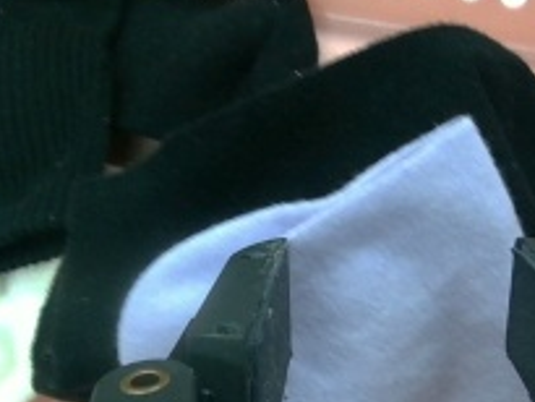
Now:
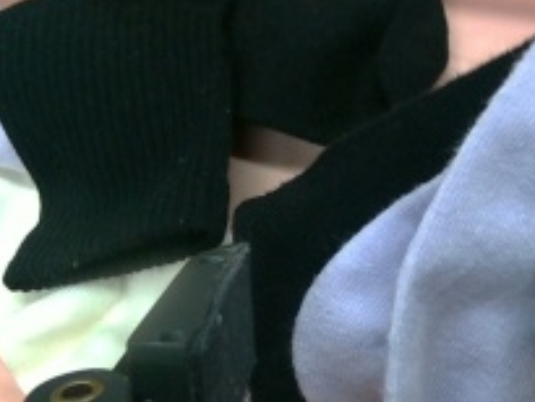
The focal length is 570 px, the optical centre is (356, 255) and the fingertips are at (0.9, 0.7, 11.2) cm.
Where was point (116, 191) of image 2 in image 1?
out of view
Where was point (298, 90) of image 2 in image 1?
[177, 102]
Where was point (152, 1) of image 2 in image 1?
[37, 18]
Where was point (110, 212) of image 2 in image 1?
out of view
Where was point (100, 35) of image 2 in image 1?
out of view
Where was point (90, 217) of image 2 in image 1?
out of view
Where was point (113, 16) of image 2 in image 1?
out of view
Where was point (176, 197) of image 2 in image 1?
[51, 198]
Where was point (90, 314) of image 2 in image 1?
out of view
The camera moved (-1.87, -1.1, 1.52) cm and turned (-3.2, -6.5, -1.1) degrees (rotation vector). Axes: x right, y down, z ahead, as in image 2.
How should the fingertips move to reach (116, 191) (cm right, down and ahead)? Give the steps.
In image 1: out of view, so can't triangulate
Estimated depth ≈ 16.1 cm
Right of the camera = (x − centre x) × depth ÷ focal length = (116 − 356) × 16.1 ÷ 570 = -6.8 cm
Down from the camera = (y − centre y) × depth ÷ focal length = (191 − 255) × 16.1 ÷ 570 = -1.8 cm
Offset = (right, down, depth) − fingertips = (-6.8, -1.8, 16.1) − (0.9, 0.7, 11.2) = (-7.7, -2.5, 4.9) cm
Between the fingers? no
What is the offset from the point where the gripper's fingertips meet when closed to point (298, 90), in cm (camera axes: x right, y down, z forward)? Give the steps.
In image 1: (177, 102)
Lens distortion: small
With the camera's turn undone = (177, 102) rotated by (3.2, 6.5, 1.1) degrees = (247, 69)
Shift in x = 247 − 298 = -51 px
Pixels from centre = 247 − 356 = -109 px
Depth = (focal length × move right − pixels from centre × move ahead) ÷ shift = (570 × (-1.87) − (-109) × 1.52) ÷ (-51) = (-1065.9 − (-165.68)) ÷ (-51) = -900.22 ÷ (-51) = 17.7 cm
Right of the camera = (x − centre x) × depth ÷ focal length = (298 − 356) × 17.7 ÷ 570 = -1.8 cm
Down from the camera = (y − centre y) × depth ÷ focal length = (90 − 255) × 17.7 ÷ 570 = -5.1 cm
Offset = (right, down, depth) − fingertips = (-1.8, -5.1, 17.7) − (0.9, 0.7, 11.2) = (-2.7, -5.8, 6.5) cm
Between the fingers? no
